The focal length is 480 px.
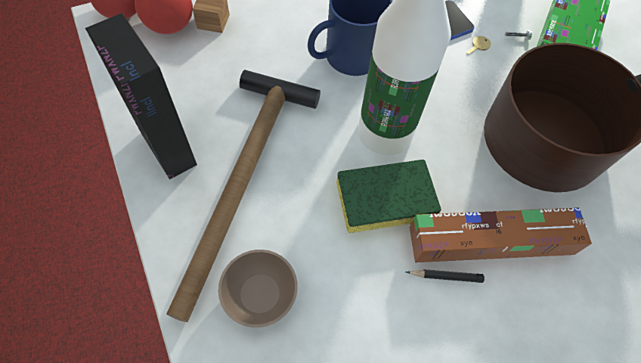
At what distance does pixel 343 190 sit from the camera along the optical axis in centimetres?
57.8

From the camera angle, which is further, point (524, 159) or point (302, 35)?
point (302, 35)

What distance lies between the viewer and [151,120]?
501 millimetres

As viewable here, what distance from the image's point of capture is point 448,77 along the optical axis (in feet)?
2.300

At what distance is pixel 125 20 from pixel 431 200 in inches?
15.37

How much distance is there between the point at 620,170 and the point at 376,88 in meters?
0.363

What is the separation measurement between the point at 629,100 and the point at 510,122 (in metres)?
0.165

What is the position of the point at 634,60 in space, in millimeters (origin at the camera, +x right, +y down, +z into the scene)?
(481, -186, 731)

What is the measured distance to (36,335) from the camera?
115.4 centimetres

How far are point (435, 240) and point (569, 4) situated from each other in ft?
1.523

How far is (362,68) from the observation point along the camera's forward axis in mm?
683

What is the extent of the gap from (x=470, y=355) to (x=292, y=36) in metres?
0.504

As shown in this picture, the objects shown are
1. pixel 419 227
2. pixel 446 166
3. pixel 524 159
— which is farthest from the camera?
pixel 446 166

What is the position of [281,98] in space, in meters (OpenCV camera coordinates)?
(-0.053, -0.112, 0.646)

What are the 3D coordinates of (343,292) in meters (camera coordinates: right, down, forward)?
(0.026, 0.127, 0.546)

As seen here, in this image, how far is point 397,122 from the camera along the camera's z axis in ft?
1.860

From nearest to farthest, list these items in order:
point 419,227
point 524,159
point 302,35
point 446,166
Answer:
point 419,227 < point 524,159 < point 446,166 < point 302,35

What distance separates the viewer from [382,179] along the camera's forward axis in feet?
1.925

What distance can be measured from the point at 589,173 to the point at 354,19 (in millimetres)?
382

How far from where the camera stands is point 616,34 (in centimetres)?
75.5

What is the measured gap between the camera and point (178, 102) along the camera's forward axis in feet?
2.172

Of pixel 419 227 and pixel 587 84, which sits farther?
pixel 587 84
